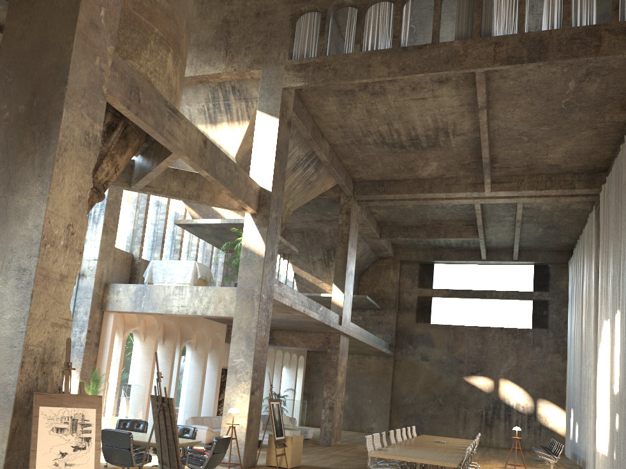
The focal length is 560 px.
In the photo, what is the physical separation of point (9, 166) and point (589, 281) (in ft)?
58.7

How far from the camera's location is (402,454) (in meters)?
10.3

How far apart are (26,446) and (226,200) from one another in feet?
26.1

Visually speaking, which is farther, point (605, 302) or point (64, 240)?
point (605, 302)

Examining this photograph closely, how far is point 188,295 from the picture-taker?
44.3ft

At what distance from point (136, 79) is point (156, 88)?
25.9 inches

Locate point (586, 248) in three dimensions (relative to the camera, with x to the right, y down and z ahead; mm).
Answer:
(9840, 522, 20401)

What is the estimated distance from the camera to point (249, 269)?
12715 mm

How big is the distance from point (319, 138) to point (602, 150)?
814 centimetres

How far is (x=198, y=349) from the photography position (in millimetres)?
18520

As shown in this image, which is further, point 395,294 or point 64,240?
point 395,294

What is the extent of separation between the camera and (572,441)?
68.7 feet

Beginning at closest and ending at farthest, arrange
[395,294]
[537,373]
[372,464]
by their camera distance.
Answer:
[372,464] → [537,373] → [395,294]

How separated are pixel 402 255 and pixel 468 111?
14140mm

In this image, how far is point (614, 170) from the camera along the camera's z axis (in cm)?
1563

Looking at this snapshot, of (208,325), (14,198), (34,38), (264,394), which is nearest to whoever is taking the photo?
(14,198)

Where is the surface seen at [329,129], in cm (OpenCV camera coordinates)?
(48, -303, 1690)

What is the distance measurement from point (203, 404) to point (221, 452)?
1042cm

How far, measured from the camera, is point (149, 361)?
15673mm

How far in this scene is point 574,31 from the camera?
1193 centimetres

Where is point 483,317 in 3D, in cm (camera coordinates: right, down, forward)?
(1659, 806, 5416)

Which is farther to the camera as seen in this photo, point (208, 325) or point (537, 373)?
point (537, 373)

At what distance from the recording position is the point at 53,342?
5921mm
